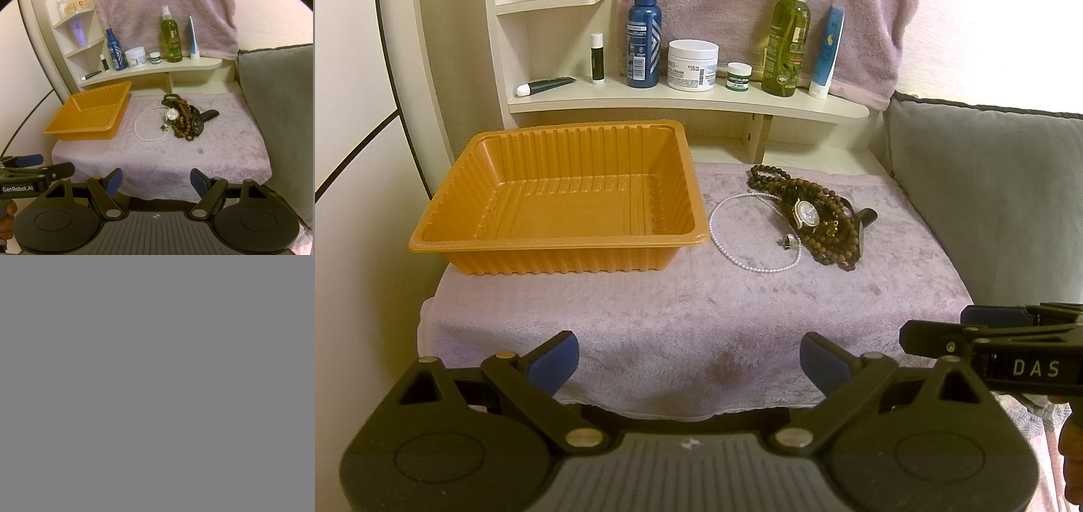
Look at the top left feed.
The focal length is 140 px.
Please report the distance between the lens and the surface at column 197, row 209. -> Estimated at 5.9 cm.
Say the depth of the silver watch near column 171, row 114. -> 34.9 cm or so.
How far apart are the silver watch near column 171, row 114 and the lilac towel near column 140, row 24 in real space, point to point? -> Best guess: 30.5 cm.
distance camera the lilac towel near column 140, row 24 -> Maybe 36.2 cm.
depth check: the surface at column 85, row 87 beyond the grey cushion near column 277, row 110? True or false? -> True
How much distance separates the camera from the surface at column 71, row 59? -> Estimated at 42.7 cm.
